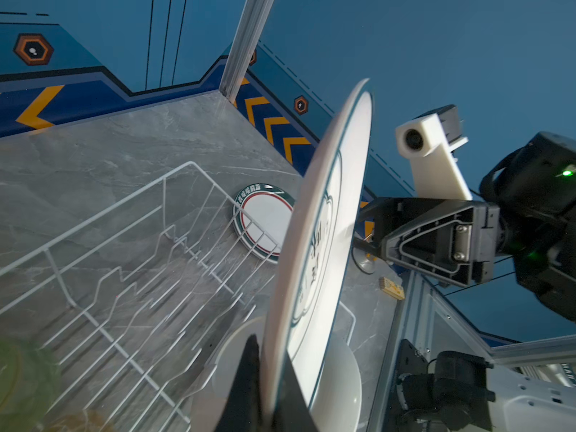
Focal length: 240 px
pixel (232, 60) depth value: 0.659 m
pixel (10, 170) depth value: 0.314 m
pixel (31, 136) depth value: 0.352 m
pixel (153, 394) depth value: 0.288 m
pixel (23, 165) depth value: 0.326 m
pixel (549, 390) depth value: 0.363 m
